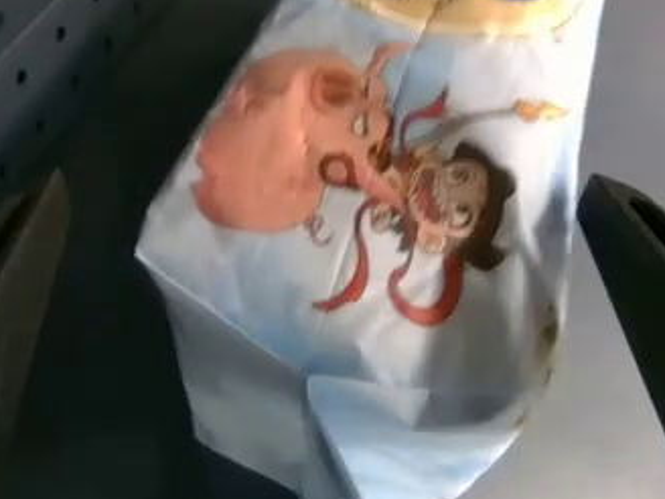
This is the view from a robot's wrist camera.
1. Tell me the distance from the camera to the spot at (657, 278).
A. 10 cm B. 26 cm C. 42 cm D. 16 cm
A
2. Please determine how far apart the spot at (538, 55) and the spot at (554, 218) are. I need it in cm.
4 cm
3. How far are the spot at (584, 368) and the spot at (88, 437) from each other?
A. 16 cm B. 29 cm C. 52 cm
A
